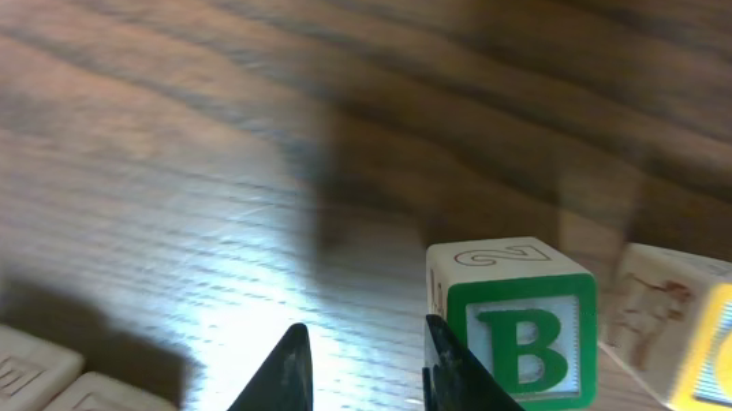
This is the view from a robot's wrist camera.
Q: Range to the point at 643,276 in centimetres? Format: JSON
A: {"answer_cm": 11.1}
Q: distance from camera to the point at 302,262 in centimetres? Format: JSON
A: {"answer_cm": 12.0}
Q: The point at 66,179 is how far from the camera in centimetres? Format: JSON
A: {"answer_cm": 11.6}
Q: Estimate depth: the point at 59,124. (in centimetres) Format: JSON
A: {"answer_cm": 11.4}
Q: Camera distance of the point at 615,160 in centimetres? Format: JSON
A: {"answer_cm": 11.6}
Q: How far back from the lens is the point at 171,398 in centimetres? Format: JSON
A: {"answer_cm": 12.7}
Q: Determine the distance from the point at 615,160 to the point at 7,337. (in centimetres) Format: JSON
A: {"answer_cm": 17.1}
